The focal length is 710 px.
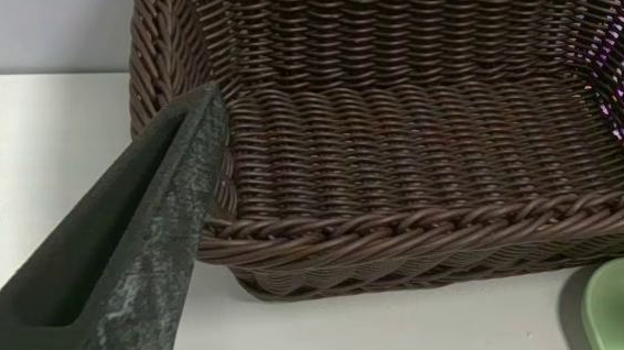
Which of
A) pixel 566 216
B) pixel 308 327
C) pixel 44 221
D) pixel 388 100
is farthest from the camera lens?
pixel 388 100

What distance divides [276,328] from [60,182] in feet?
0.447

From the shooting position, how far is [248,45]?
398mm

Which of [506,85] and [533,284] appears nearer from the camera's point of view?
[533,284]

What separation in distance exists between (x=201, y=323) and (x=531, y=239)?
0.156 meters

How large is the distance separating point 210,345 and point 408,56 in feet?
0.649

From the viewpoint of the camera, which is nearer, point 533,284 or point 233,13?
point 533,284

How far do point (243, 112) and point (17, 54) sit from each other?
0.129 metres

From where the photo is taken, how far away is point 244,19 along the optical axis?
15.23 inches

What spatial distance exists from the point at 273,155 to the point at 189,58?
0.072 meters

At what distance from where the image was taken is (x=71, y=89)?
42.2cm

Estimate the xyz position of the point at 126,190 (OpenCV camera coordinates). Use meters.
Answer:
(-0.023, 0.002, 0.096)

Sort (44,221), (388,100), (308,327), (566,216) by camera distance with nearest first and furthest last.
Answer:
(566,216)
(308,327)
(44,221)
(388,100)

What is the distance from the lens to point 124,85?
0.428 metres

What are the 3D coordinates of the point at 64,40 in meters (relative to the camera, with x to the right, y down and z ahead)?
(-0.134, -0.075, 0.414)

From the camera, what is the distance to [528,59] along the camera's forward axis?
1.416 ft

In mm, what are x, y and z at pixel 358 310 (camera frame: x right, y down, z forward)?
(23, 64, 340)

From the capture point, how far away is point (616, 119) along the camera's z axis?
408mm

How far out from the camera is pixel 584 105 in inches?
16.64

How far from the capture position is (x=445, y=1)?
39.4 cm

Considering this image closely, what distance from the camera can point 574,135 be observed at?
0.408m

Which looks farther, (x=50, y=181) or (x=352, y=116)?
(x=352, y=116)

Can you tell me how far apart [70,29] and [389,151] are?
0.186m
